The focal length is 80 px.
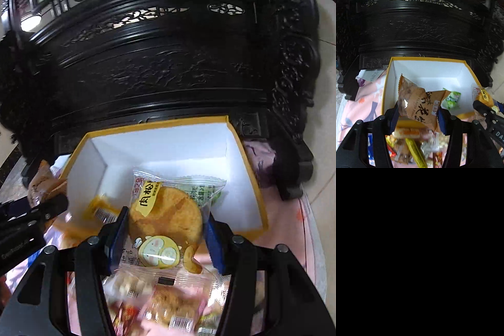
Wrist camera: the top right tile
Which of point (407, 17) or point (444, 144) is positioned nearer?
point (444, 144)

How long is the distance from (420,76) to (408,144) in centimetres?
28.3

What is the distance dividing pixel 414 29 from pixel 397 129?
33.3 centimetres

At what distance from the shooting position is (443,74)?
37.3 centimetres

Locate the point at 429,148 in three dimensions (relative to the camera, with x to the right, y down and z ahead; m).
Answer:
(0.029, 0.185, 0.177)

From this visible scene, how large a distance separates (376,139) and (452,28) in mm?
385

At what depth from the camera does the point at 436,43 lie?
0.312m

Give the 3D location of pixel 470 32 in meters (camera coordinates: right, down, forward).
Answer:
(0.236, -0.234, 0.265)

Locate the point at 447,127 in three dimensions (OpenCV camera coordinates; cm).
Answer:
(2.9, 4.5, 7.0)

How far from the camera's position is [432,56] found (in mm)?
350

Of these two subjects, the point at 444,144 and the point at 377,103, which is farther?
the point at 377,103

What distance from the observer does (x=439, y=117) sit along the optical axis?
93mm

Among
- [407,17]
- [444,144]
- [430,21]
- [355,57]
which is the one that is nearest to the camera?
[444,144]

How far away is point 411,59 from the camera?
29.0 centimetres

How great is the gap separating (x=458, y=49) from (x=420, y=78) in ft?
0.793

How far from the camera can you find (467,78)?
0.311m

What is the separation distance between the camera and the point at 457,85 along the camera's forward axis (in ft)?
1.234

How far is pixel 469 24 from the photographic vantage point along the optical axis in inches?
9.05

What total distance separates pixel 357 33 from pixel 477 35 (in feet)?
1.840

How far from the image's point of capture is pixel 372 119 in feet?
0.768

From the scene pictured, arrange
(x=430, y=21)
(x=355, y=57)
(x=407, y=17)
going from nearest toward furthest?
(x=407, y=17) → (x=430, y=21) → (x=355, y=57)

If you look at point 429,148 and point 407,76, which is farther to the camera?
point 407,76

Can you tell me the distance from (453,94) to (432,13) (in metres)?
0.337
